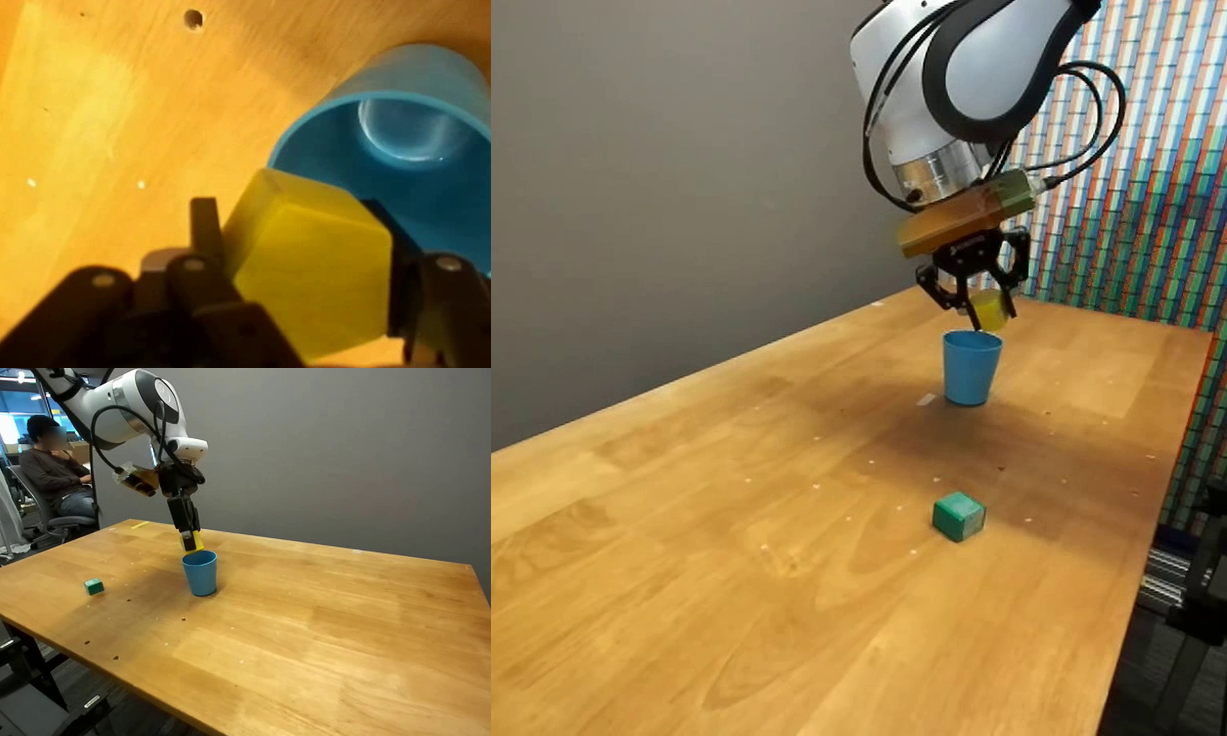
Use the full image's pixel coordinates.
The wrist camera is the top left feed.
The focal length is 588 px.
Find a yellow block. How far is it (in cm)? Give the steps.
Pixel: (319, 281)
Opposite edges: (245, 190), (383, 334)
Size in the image = sqrt((383 - 245)^2 + (334 - 190)^2) = 199 px
True size ≈ 4.7 cm
Depth = focal length * true size / size in the image = 588 * 4.7 / 199 = 13.9 cm
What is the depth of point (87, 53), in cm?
31.4
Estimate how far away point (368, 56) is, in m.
0.252
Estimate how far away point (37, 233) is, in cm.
40.7
